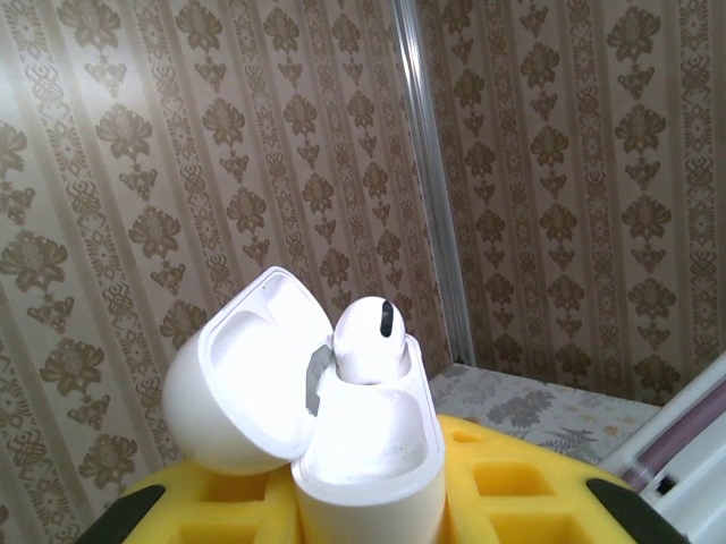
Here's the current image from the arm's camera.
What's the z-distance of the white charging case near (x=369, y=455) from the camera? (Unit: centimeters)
approximately 6.2 centimeters
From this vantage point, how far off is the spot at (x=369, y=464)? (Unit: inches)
approximately 2.4 inches
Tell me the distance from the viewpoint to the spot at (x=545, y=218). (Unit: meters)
approximately 0.806 meters
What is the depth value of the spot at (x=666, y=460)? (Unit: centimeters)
approximately 16.0 centimeters
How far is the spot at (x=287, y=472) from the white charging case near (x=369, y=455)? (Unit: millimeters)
approximately 13 millimeters
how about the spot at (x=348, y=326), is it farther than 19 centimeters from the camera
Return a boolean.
false
